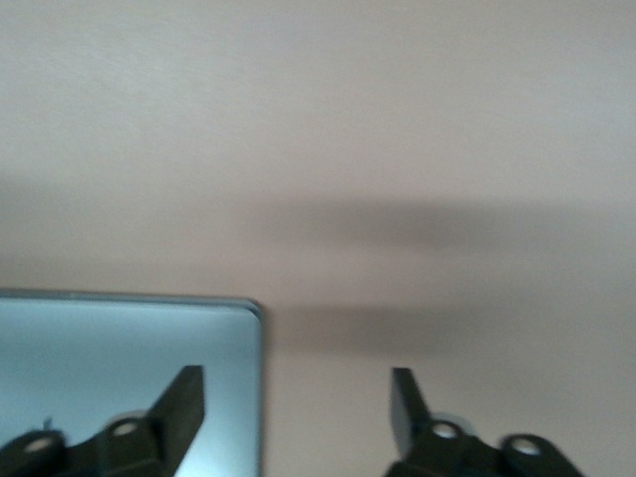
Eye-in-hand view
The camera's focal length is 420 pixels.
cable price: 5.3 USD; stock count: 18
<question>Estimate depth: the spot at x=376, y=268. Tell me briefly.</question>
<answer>It's 28 centimeters away.</answer>
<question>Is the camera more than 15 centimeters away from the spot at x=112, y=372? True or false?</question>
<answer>True.</answer>
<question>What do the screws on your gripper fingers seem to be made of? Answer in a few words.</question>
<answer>Shiny metal</answer>
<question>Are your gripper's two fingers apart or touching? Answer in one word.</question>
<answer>Apart</answer>
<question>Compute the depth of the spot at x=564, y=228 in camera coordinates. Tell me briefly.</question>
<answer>It's roughly 28 centimeters from the lens.</answer>
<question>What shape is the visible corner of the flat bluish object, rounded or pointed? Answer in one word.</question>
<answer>Rounded</answer>
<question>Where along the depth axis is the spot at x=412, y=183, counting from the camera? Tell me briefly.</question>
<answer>The depth is 27 centimeters.</answer>
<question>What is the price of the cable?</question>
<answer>5.3 USD</answer>
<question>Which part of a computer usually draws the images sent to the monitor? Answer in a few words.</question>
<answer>The graphics card, or GPU</answer>
